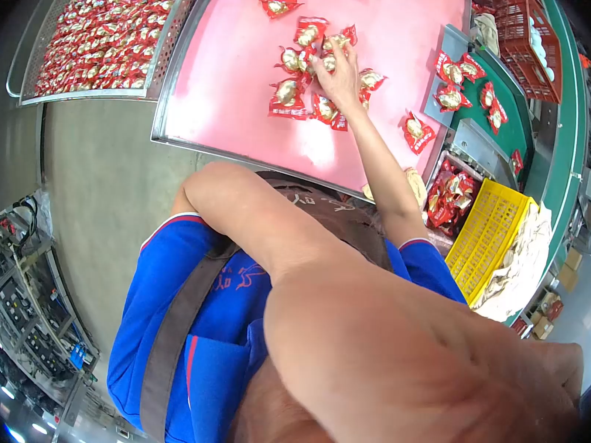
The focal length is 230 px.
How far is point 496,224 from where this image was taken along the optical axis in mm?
557

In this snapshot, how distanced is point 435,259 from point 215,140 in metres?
0.575

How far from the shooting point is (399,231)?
1.115ft

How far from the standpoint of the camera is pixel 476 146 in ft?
1.687

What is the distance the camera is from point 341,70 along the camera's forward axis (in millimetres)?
351

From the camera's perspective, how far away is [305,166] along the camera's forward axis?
0.613 metres

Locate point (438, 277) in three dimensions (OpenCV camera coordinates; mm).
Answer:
(168, 65, 222)

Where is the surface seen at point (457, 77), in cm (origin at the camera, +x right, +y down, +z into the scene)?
(46.3, -41.5, 42.4)

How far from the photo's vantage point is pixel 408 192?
1.159 ft

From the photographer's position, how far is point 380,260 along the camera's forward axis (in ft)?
0.709

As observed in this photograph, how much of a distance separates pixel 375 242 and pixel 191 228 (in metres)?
0.194

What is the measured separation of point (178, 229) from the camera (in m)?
0.212

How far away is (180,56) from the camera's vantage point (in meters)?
0.451

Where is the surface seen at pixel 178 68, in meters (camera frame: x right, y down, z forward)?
(-0.326, -0.435, 0.468)
